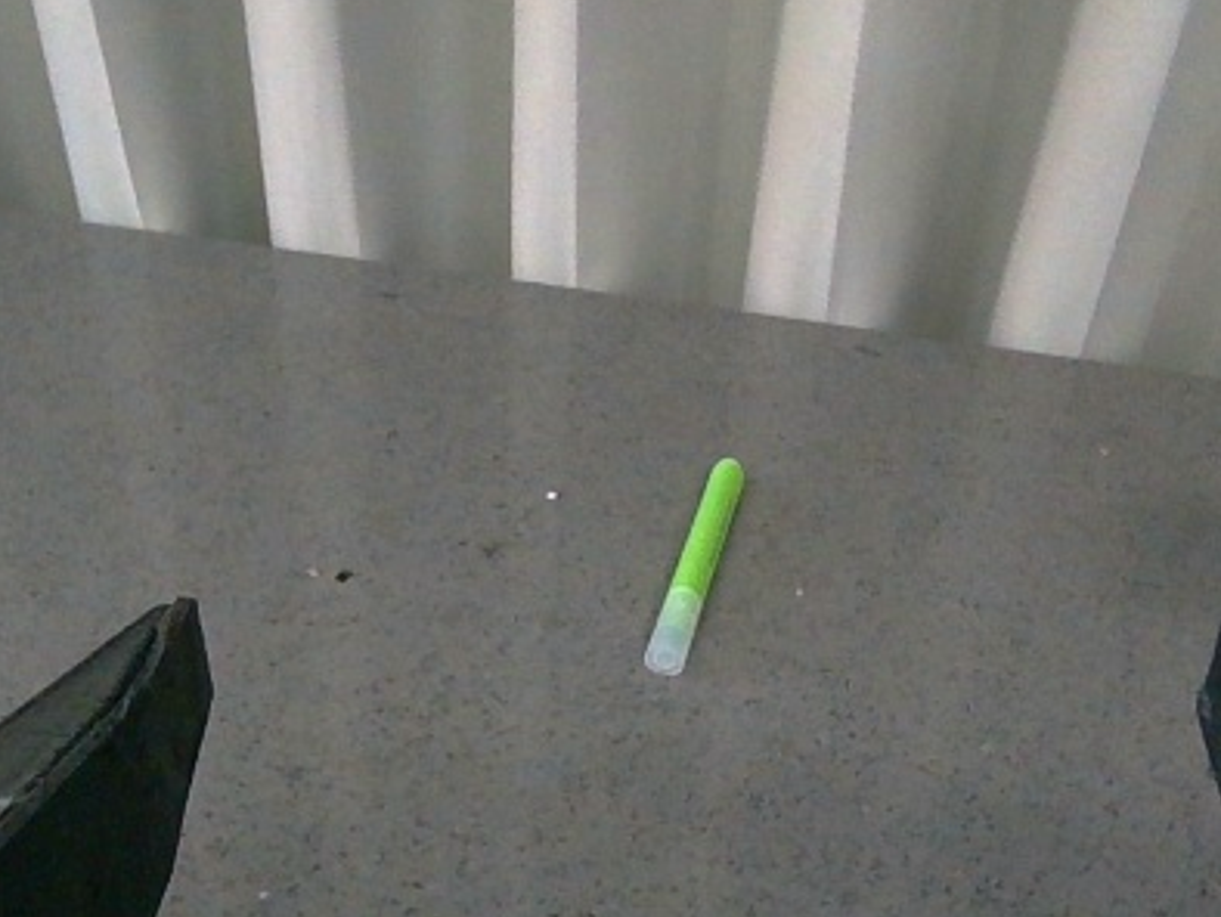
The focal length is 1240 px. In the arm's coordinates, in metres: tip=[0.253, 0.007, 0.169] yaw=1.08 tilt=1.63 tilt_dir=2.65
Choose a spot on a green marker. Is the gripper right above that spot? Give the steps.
Green marker: at (683, 608)
Where the gripper would land: below the image
Gap right in the image ≈ 0.040 m
Gap up in the image ≈ 0.326 m
Image right, in the arm's axes = (cos(yaw), sin(yaw)) = (cos(1.08), sin(1.08)) = (0.471, 0.882)
Image up, in the arm's axes = (-sin(yaw), cos(yaw)) = (-0.882, 0.471)
Move = gap right × image right + gap up × image up = 0.040 × (0.471, 0.882) + 0.326 × (-0.882, 0.471) = (-0.269, 0.189) m
Target = tip + move = (0.253, 0.007) + (-0.269, 0.189) = (-0.016, 0.196) m
Distance to move = √((-0.269)² + 0.189²) = 0.329 m
Lined up (within 0.02 m)? 0.329 ≥ 0.02, so no
